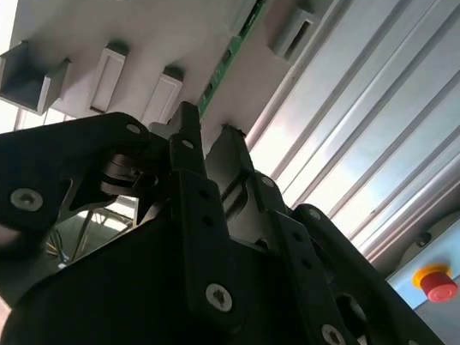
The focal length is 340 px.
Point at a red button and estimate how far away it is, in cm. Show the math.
Location: (438, 286)
Edges: (427, 296), (450, 278)
Size in the image = √((450 − 427)² + (296 − 278)²) = 29 px
True size ≈ 2.7 cm
Depth = focal length × true size / size in the image = 340 × 2.7 / 29 = 31.7 cm
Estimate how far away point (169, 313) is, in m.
0.07
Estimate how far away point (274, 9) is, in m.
0.24
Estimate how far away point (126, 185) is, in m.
0.11
